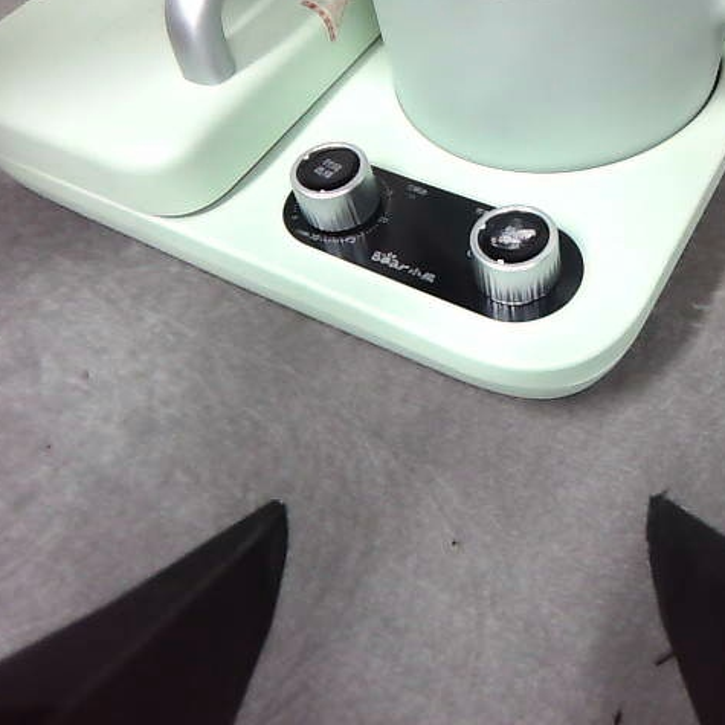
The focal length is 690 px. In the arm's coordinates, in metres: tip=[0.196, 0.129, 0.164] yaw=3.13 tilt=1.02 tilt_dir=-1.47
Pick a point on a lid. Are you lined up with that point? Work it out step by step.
Lid: at (81, 98)
Spot straight below the gripper: (537, 691)
Gap right in the image ≈ -0.180 m
Gap up in the image ≈ 0.224 m
Image right, in the arm's axes = (cos(yaw), sin(yaw)) = (cos(3.13), sin(3.13)) = (-1.000, 0.012)
Image up, in the arm's axes = (-sin(yaw), cos(yaw)) = (-0.012, -1.000)
Move = gap right * image right + gap up * image up = -0.180 * (-1.000, 0.012) + 0.224 * (-0.012, -1.000) = (0.177, -0.226) m
New position = tip + move = (0.196, 0.129) + (0.177, -0.226) = (0.373, -0.097) m
Distance to move = sqrt(0.177^2 + (-0.226)^2) = 0.287 m
Lined up (within 0.02 m)? 0.287 >= 0.02, so no
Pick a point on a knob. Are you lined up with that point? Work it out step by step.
Knob: at (333, 179)
Spot straight below the gripper: (537, 691)
Gap right in the image ≈ -0.066 m
Gap up in the image ≈ 0.175 m
Image right, in the arm's axes = (cos(yaw), sin(yaw)) = (cos(3.13), sin(3.13)) = (-1.000, 0.012)
Image up, in the arm's axes = (-sin(yaw), cos(yaw)) = (-0.012, -1.000)
Move = gap right * image right + gap up * image up = -0.066 * (-1.000, 0.012) + 0.175 * (-0.012, -1.000) = (0.064, -0.176) m
New position = tip + move = (0.196, 0.129) + (0.064, -0.176) = (0.260, -0.047) m
Distance to move = sqrt(0.064^2 + (-0.176)^2) = 0.187 m
Lined up (within 0.02 m)? 0.187 >= 0.02, so no
